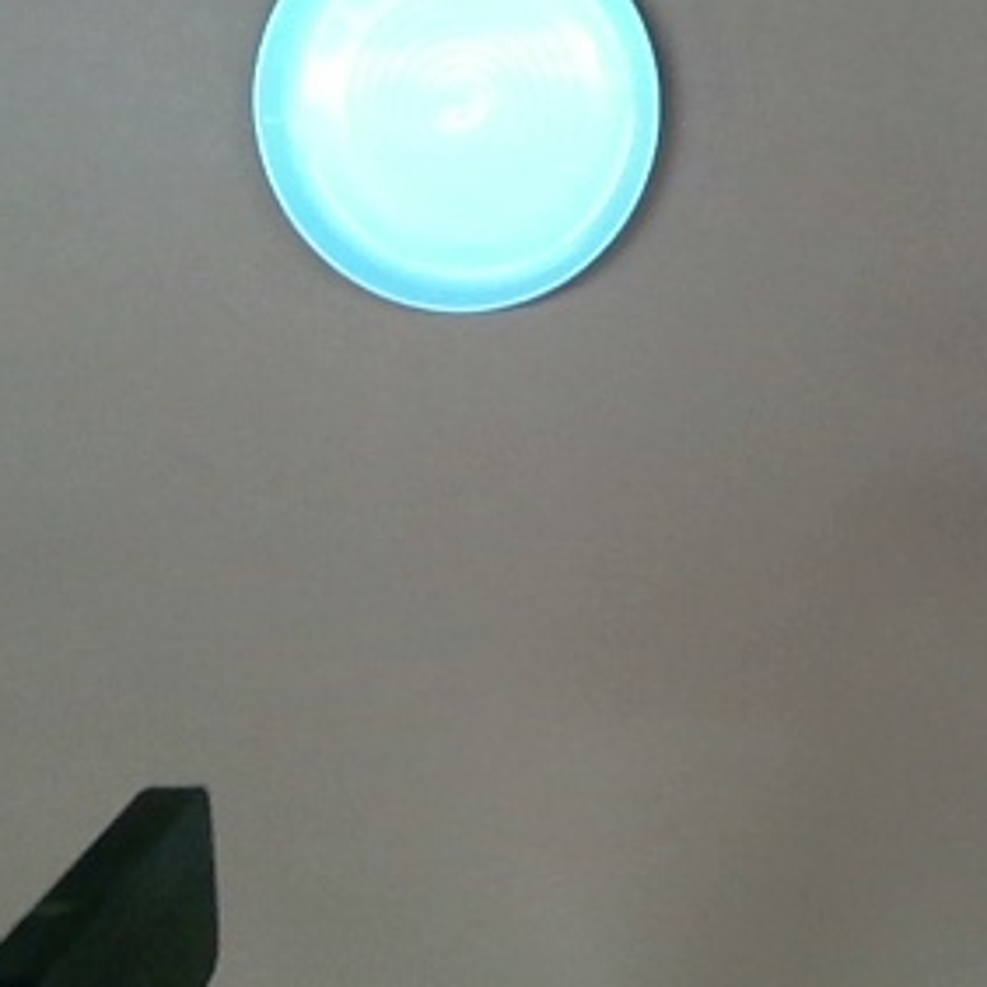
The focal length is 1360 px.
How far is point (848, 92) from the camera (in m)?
0.62
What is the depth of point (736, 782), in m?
0.67
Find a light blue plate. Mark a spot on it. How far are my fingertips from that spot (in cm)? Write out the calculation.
Where the fingertips would meet: at (612, 870), depth ≈ 16.4 cm
Light blue plate: at (456, 106), depth ≈ 62.0 cm
Forward = object depth - fingertip depth = 62.0 - 16.4 = 45.6 cm
Right of the fingertips ≈ -10.0 cm
Down from the fingertips ≈ -17.7 cm
Straight-line distance = sqrt(forward^2 + right^2 + down^2) = sqrt(45.6^2 + (-10.0)^2 + (-17.7)^2) = 49.9 cm
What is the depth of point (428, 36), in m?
0.62
